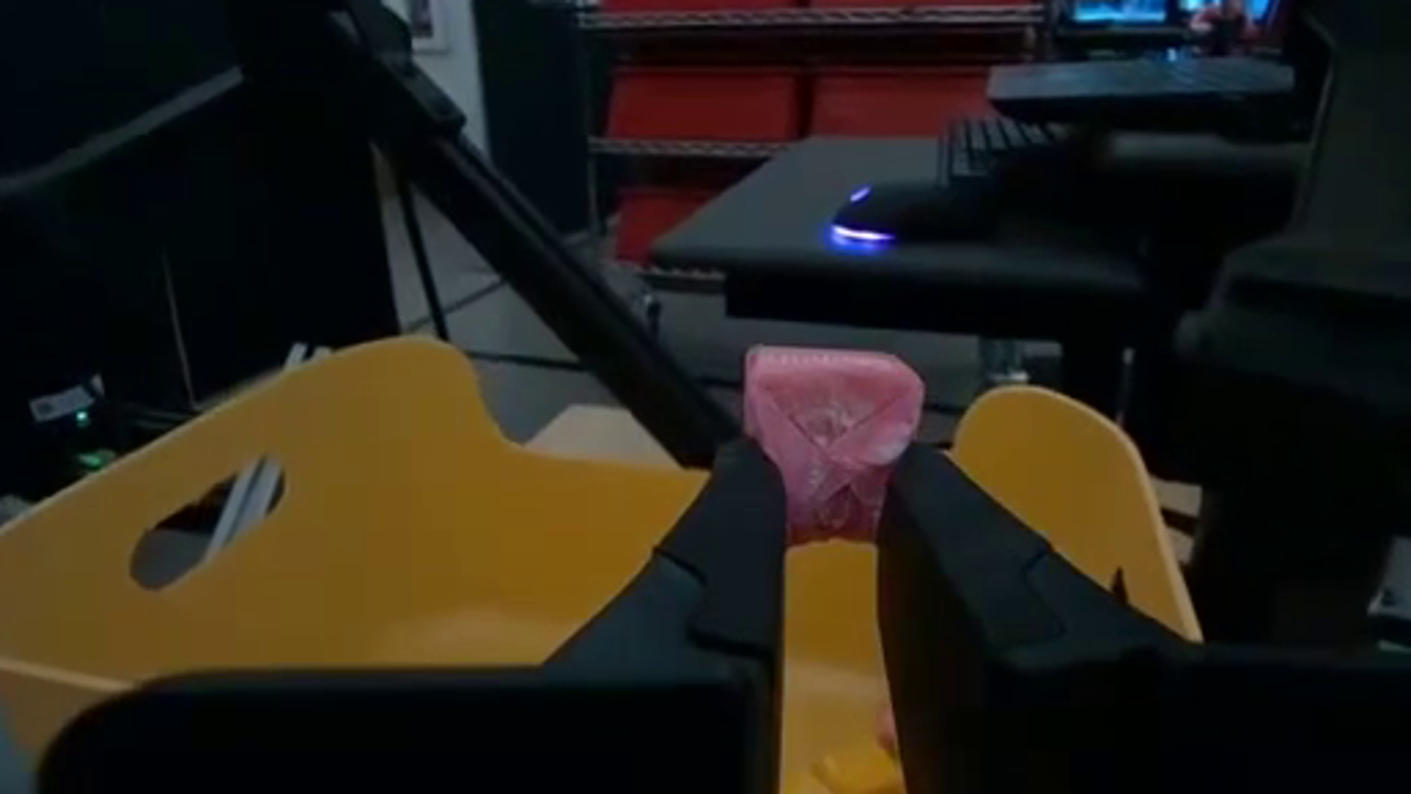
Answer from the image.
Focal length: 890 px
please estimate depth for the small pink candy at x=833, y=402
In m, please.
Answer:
0.099 m
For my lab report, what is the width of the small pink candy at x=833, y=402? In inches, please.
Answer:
0.6 in
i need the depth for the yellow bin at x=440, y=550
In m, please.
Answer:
0.345 m
